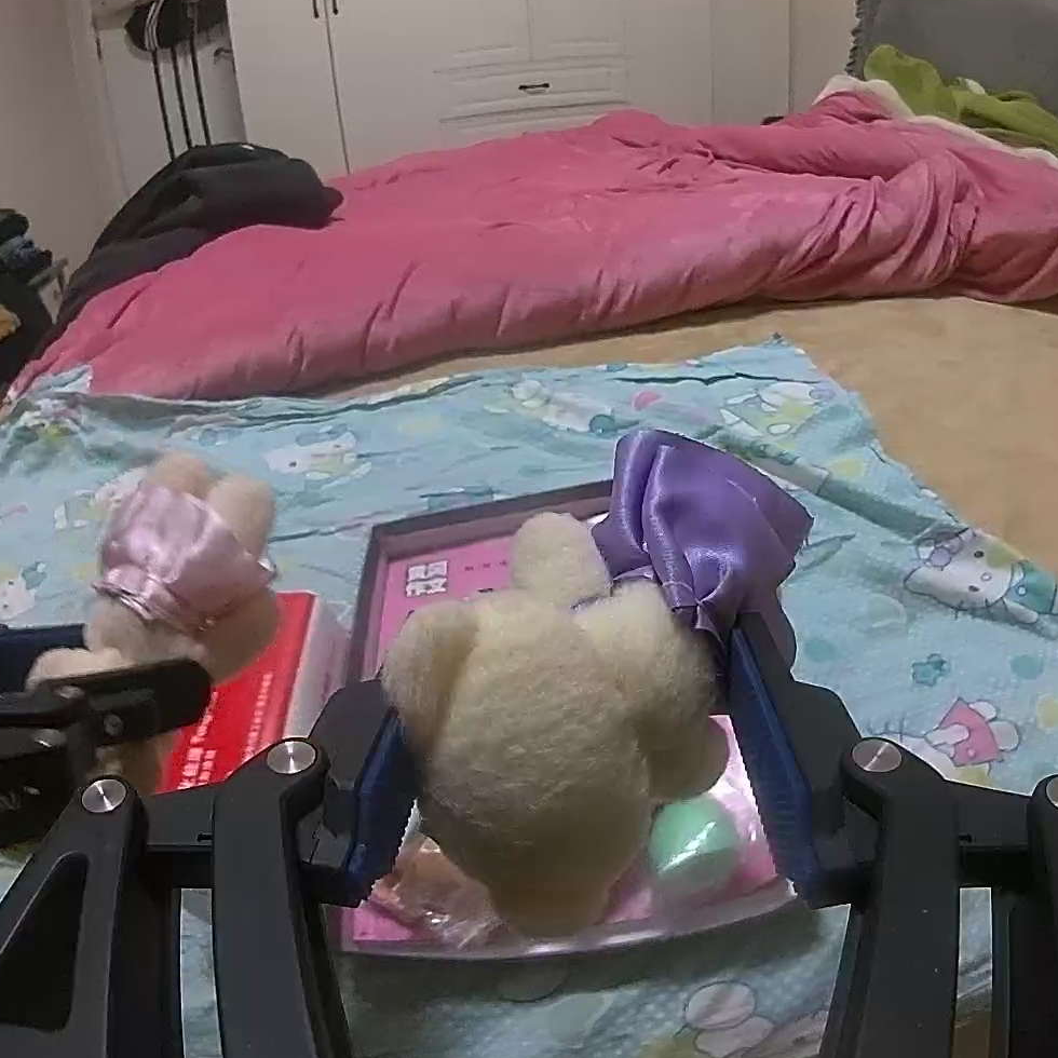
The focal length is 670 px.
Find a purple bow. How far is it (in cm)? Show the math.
Pixel: (697, 523)
Edges: (606, 516), (792, 568)
Apparent size = sqrt((792 - 606)**2 + (568 - 516)**2) = 193 px
Real size ~ 3.7 cm
Distance = focal length * real size / apparent size = 670 * 3.7 / 193 = 12.8 cm
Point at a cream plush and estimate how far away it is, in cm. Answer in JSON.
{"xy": [553, 703], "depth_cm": 9.0}
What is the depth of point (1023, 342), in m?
0.712
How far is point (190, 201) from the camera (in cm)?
102.8
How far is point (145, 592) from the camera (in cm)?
14.9
